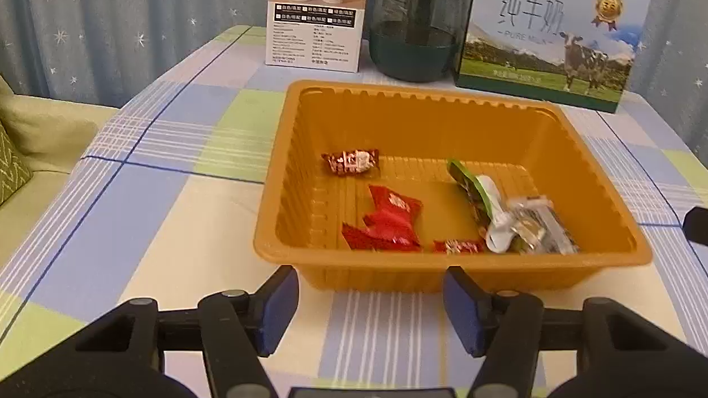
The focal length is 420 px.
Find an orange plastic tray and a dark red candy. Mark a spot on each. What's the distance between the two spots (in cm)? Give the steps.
Orange plastic tray: pixel (599, 176), depth ≈ 32.5 cm
Dark red candy: pixel (351, 162), depth ≈ 38.1 cm
Gap across the image ≈ 21.4 cm
Depth gap = 38.1 - 32.5 = 5.6 cm
Straight-line distance = √(gap across the image² + depth gap²) = √(21.4² + 5.6²) = 22.1 cm
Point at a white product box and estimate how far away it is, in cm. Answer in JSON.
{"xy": [315, 1], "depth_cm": 53.4}
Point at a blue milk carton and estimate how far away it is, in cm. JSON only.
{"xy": [553, 29], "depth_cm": 53.8}
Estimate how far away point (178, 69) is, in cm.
54.3
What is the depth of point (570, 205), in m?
0.35
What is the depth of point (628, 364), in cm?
6.0
